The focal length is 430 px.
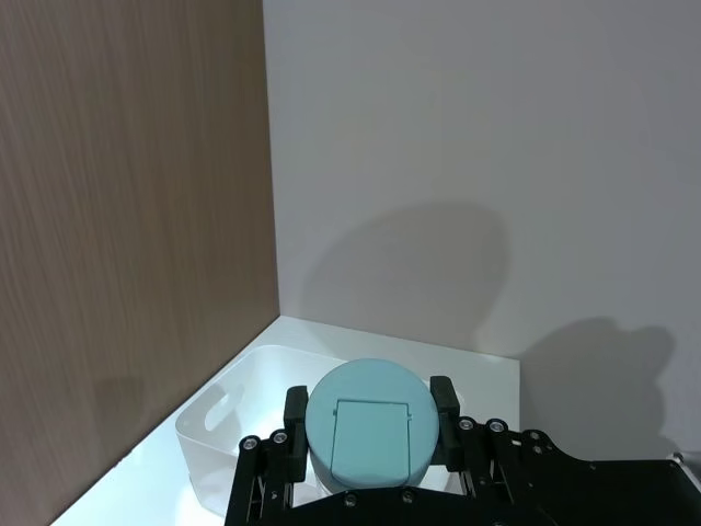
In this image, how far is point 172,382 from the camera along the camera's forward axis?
0.65 metres

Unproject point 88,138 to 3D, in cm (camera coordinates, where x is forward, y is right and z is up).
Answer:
(46.6, -28.8, 12.9)

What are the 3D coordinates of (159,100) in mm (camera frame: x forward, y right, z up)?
(550, -247, 201)

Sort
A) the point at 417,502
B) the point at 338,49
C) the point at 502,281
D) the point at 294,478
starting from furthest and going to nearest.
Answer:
the point at 502,281 > the point at 338,49 > the point at 294,478 > the point at 417,502

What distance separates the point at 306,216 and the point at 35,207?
0.47m

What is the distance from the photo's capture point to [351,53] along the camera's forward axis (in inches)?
27.68

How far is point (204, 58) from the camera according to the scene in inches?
24.11

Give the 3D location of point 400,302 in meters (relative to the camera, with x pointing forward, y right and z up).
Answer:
(0.833, 0.093, -0.089)

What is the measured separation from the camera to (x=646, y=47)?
580 mm

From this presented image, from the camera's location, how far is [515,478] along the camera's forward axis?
0.467 ft

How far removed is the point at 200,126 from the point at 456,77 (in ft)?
1.29

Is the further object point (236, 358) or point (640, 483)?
point (236, 358)

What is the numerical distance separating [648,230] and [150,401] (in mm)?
782

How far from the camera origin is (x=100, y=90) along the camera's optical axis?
1.542ft

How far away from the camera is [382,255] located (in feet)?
2.66

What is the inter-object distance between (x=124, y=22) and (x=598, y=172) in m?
0.67

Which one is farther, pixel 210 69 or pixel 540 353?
pixel 540 353

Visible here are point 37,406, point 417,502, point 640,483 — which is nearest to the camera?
point 417,502

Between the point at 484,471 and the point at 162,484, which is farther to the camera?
the point at 162,484

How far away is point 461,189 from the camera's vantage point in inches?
28.48

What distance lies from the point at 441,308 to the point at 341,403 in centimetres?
66.5

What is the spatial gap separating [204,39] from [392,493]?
0.65 m

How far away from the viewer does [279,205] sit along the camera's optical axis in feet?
2.78
